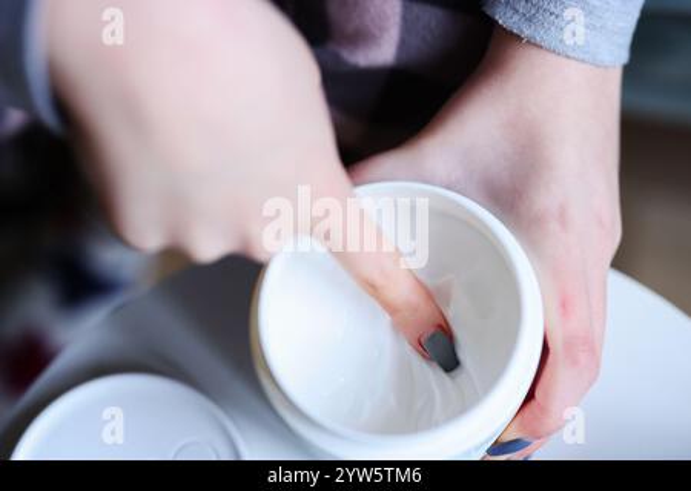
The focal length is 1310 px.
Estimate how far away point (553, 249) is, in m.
0.439
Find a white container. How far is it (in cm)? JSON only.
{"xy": [355, 364], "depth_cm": 44.7}
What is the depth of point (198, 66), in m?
0.336
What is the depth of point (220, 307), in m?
0.485
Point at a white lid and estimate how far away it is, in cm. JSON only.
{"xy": [129, 424], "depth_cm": 45.5}
